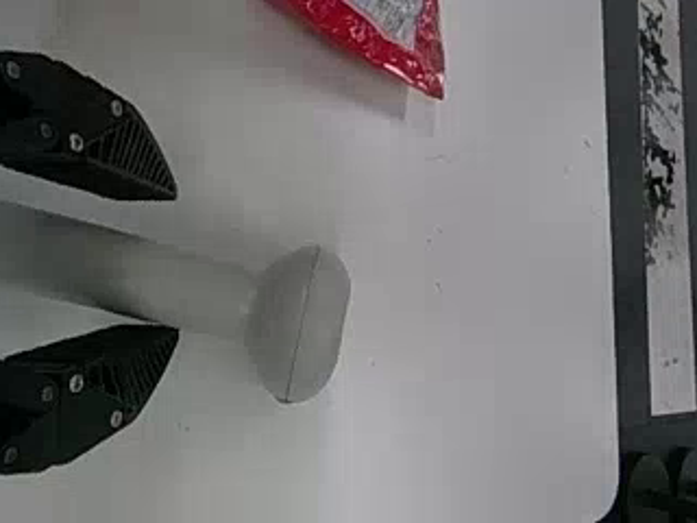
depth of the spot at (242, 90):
248 mm.
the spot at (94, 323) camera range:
200 mm.
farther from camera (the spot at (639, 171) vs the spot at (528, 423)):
The spot at (639, 171).
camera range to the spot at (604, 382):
416 mm.
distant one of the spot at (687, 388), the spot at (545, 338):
The spot at (687, 388).
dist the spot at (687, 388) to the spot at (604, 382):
2198 mm.
